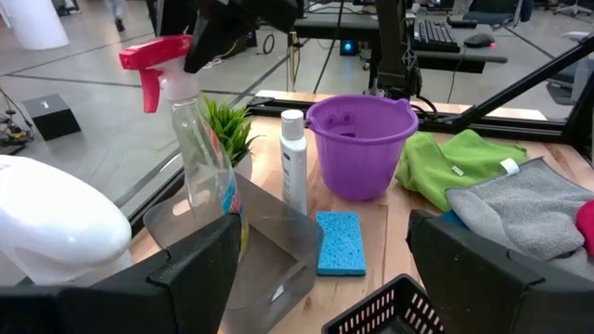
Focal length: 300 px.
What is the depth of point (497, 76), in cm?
305.0
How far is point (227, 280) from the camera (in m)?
0.091
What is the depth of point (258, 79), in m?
3.618
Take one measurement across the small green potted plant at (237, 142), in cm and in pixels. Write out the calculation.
True size ≈ 13.2 cm
Opposite edges: (222, 103), (250, 176)
Size in the image = √((250 − 222)² + (176 − 103)²) = 78 px
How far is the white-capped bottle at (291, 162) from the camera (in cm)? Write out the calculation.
True size ≈ 3.0 cm
Opposite edges: (282, 162), (306, 162)
Size in the image = 306 − 282 = 24 px
Distance = focal length × true size ÷ size in the image = 300 × 3.0 ÷ 24 = 37.5 cm
